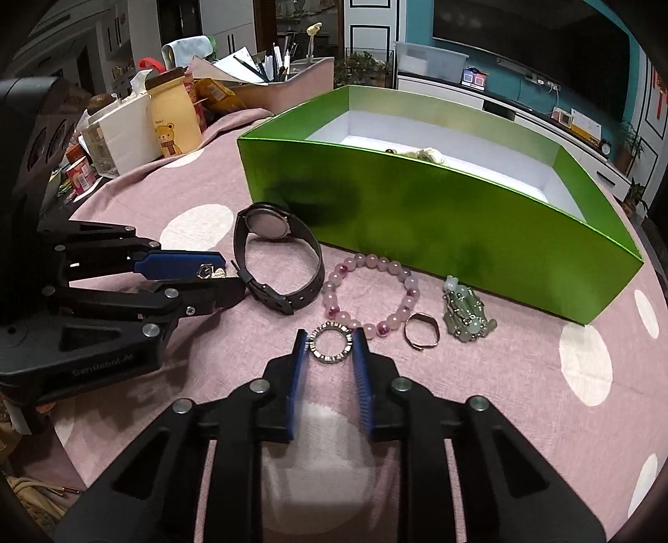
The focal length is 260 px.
<question>Which has the larger depth value, point 323,425 or point 333,173?</question>
<answer>point 333,173</answer>
<question>i need the depth for point 447,85
Give it in mm.</question>
<answer>1215 mm</answer>
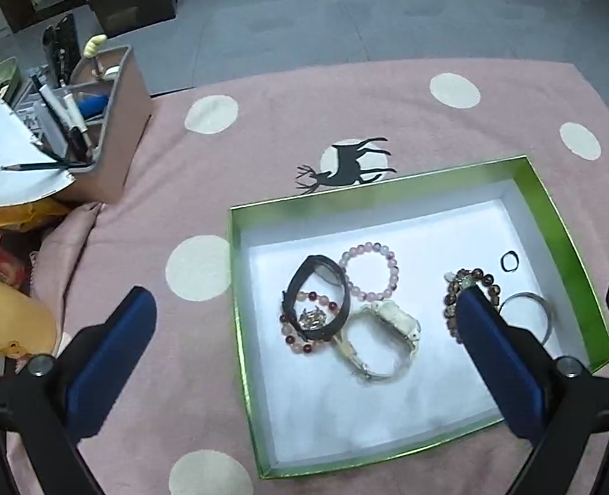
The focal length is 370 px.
<question>Which has the larger depth value, point 284,203 or point 548,38?</question>
<answer>point 548,38</answer>
<question>i need the depth for point 475,38
Give it in mm.</question>
<answer>1195 mm</answer>
